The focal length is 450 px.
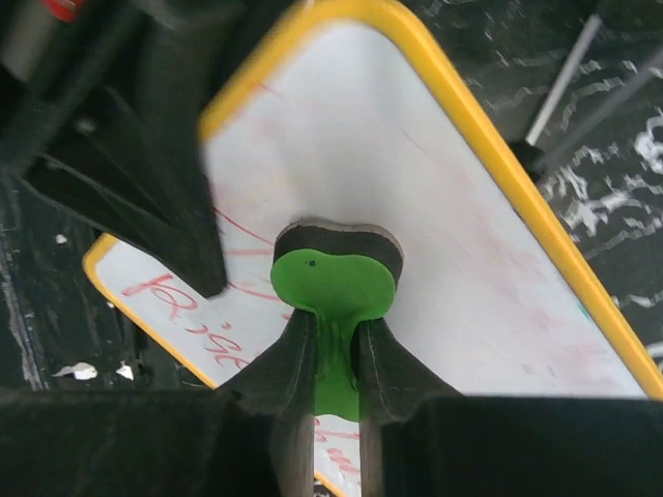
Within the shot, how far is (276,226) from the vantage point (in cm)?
14.8

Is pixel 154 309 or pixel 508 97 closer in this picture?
pixel 154 309

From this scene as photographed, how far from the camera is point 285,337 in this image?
0.110m

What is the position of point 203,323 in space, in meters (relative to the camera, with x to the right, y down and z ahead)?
(-0.059, 0.035, 0.210)

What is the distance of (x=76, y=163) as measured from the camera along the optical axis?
0.139 m

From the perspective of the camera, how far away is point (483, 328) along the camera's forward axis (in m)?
0.138

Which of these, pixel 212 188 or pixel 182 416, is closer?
pixel 182 416

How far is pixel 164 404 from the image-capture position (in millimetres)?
35

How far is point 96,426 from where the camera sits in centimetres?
3.3

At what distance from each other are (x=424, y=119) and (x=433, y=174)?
0.048ft

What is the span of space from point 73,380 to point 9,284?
0.250 ft

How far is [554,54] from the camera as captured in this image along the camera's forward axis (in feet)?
0.839

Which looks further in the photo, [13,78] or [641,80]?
[641,80]

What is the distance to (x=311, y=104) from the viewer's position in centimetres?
11.3

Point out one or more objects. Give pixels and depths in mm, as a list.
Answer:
- yellow-framed whiteboard (403, 176): 116 mm
- green eraser (333, 280): 121 mm

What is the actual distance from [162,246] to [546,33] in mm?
240

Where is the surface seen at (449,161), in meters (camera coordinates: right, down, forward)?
(0.029, -0.021, 0.108)

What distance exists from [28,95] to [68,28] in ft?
0.097
